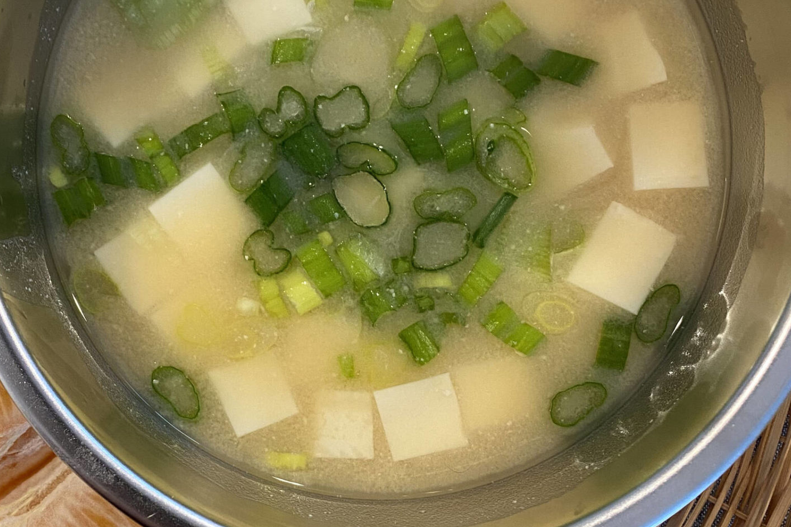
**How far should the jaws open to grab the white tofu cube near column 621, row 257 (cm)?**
Somewhere near 1.5 centimetres.

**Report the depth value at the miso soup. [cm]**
The depth is 27.2 centimetres.

